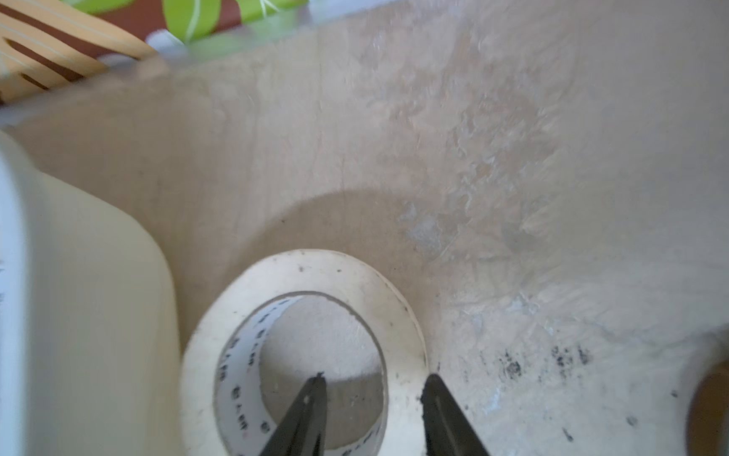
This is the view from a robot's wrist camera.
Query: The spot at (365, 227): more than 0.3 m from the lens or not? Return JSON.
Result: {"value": false}
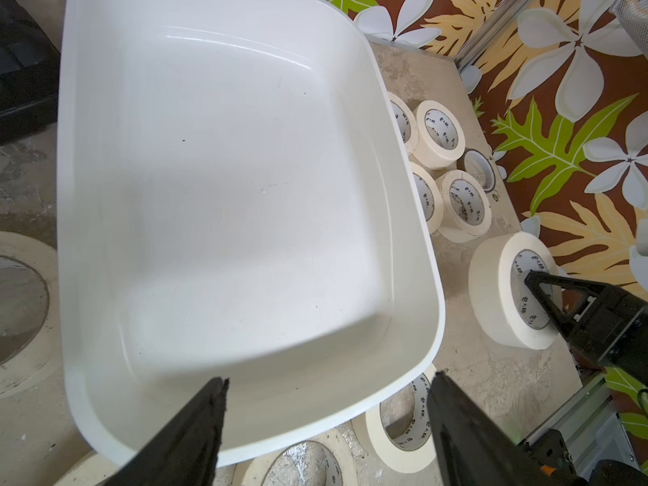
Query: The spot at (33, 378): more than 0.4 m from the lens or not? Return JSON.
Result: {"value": false}
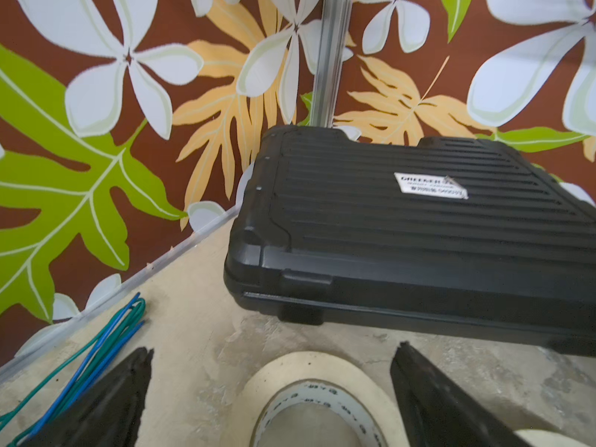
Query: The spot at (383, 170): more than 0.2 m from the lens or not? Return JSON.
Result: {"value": true}
